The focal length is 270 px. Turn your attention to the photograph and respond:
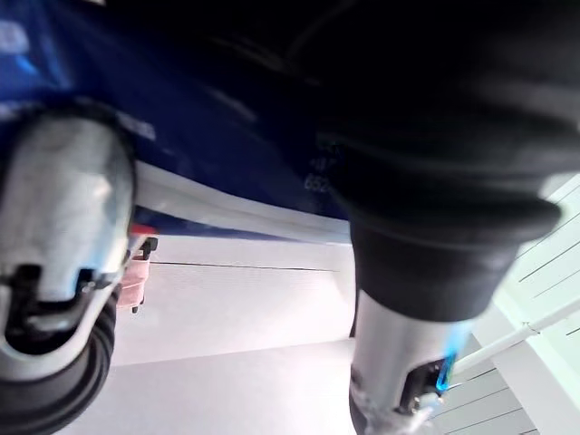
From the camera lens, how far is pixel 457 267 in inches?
2.48

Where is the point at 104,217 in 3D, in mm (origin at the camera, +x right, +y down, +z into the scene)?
(-44, -2, 63)

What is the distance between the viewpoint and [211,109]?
0.228ft

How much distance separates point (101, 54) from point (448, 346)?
0.368ft

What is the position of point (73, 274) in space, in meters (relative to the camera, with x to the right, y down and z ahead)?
(-0.051, 0.011, 0.062)

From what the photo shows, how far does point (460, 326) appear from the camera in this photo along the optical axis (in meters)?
0.073

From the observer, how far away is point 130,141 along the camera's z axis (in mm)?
73

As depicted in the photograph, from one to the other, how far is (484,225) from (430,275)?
0.057 ft

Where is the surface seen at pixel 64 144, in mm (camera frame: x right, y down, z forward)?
(-50, -18, 58)

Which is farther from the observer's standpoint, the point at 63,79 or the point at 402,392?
the point at 402,392

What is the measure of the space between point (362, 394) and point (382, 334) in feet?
0.087

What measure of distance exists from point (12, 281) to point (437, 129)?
0.329 feet

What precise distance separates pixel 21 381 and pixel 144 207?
5.5cm

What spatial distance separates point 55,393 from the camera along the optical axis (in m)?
0.076

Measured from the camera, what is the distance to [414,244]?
0.204 feet

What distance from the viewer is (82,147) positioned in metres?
0.060

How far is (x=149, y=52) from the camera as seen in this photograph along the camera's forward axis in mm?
63

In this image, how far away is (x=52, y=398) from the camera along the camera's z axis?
7.5 centimetres

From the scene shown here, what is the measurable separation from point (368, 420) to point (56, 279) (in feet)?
0.331
